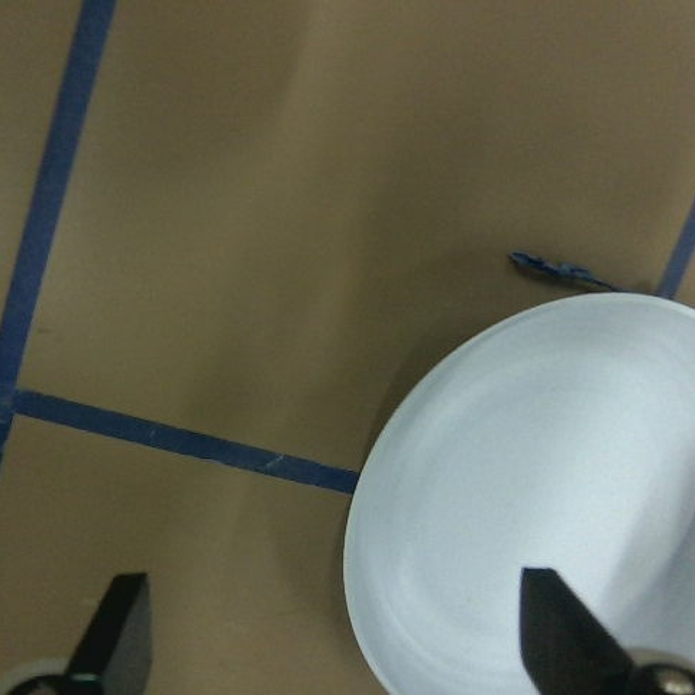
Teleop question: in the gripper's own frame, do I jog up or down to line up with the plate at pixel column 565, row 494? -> down
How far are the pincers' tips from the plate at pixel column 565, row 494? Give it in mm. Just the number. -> 188
